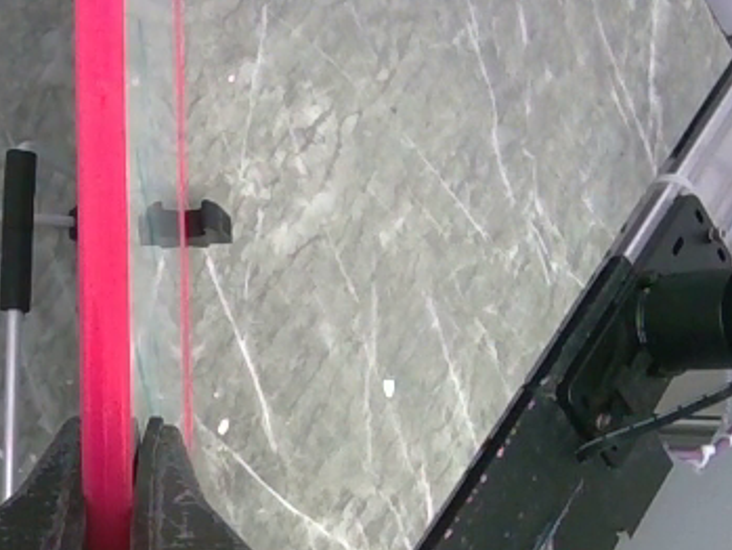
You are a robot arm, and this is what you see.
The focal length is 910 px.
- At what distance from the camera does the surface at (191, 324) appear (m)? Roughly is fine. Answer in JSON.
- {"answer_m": 0.42}
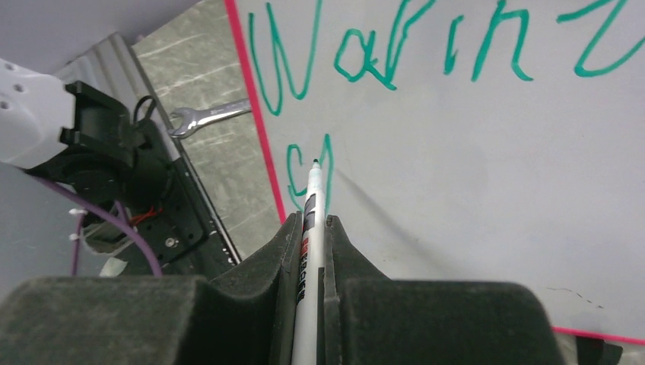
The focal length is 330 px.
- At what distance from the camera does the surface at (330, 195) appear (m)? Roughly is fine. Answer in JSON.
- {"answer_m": 0.23}
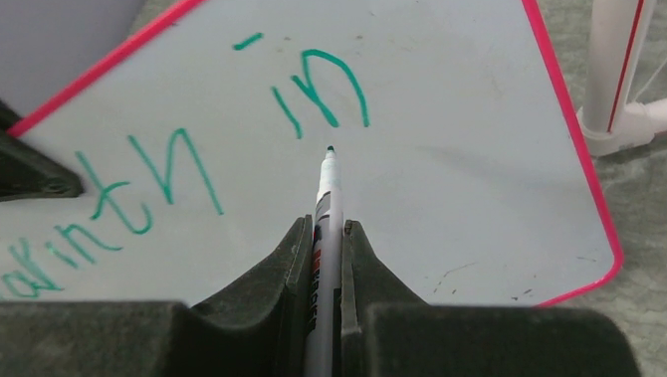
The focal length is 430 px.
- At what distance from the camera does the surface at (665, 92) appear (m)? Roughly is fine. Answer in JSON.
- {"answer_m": 0.34}
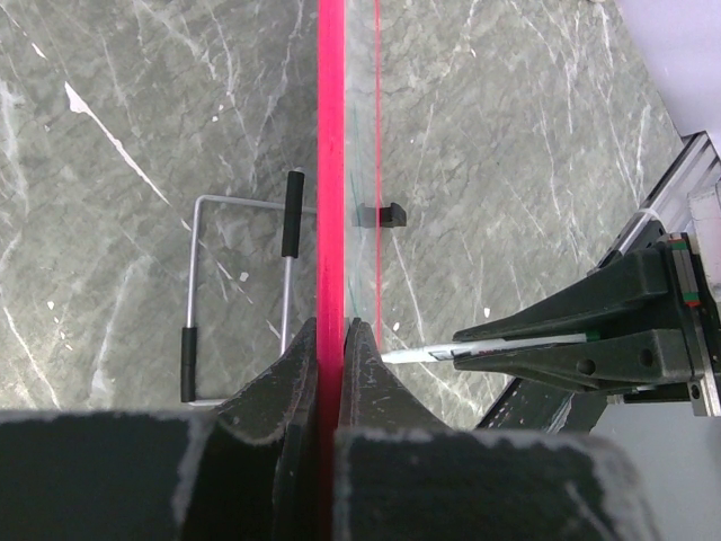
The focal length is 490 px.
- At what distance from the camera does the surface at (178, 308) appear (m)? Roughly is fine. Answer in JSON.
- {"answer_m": 0.35}
